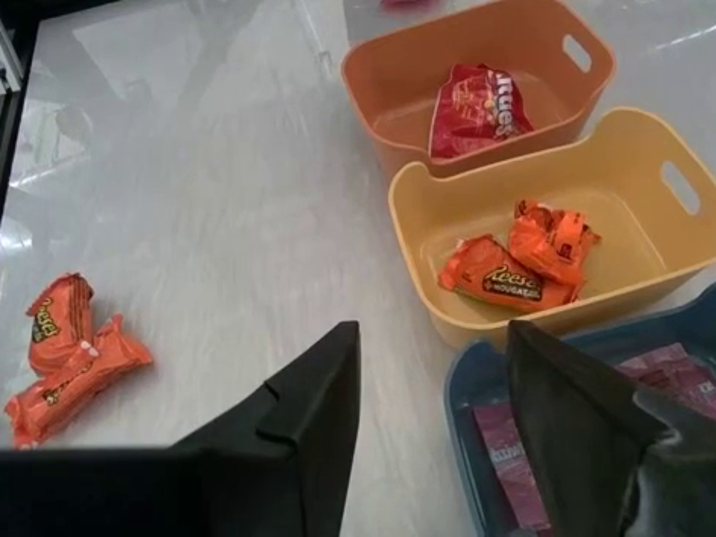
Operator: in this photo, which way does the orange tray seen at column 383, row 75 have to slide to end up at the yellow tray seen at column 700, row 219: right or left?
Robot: right
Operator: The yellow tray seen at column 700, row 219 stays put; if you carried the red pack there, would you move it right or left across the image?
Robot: right
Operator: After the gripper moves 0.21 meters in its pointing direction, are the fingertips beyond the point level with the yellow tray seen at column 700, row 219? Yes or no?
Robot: Yes.
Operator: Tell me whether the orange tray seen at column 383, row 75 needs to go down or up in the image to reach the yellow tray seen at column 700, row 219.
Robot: down
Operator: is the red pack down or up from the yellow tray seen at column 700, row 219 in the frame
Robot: up
